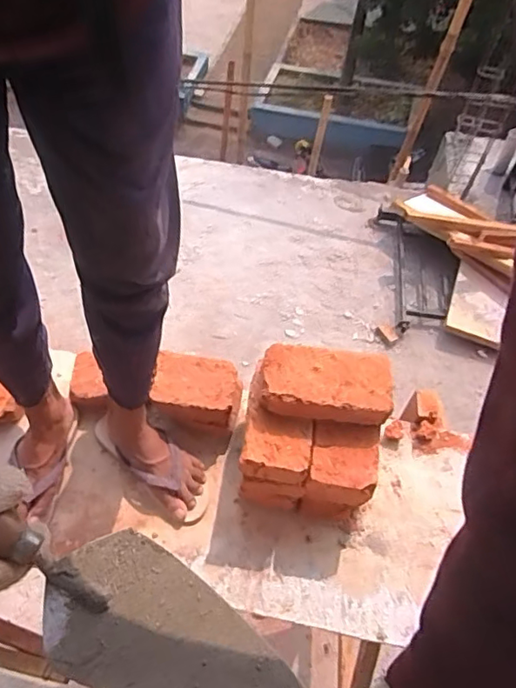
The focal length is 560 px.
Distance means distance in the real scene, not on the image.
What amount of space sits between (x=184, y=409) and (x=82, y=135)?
0.534m

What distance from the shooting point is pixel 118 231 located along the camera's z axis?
0.582 m

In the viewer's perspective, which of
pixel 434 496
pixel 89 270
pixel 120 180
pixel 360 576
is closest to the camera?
pixel 120 180

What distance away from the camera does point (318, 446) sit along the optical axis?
2.870ft

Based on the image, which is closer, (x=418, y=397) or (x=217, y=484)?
(x=217, y=484)

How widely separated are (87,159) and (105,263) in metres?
0.111

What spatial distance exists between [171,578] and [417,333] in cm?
263.6

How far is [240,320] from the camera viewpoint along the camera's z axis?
2.841 metres

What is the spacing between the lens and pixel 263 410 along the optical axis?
87.1cm

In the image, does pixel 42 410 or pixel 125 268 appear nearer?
pixel 125 268

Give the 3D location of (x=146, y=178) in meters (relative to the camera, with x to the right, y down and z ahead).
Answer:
(-0.115, -0.164, 0.576)

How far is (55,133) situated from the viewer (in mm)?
542

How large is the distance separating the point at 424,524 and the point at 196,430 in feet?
1.401

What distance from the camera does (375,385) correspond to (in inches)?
34.47

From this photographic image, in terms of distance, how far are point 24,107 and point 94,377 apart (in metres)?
0.533

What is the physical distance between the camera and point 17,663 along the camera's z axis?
104.5 centimetres

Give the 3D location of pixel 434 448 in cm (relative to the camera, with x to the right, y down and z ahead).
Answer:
(31.8, 19.6, 104.3)

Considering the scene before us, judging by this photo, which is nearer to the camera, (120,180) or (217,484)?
(120,180)

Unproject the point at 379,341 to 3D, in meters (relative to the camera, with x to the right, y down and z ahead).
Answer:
(0.582, 0.003, 2.811)

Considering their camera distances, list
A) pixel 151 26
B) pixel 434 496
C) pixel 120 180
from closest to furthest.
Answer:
1. pixel 151 26
2. pixel 120 180
3. pixel 434 496

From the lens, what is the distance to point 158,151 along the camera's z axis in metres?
0.571

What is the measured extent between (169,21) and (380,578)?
32.09 inches

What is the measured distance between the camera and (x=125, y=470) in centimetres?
94.8
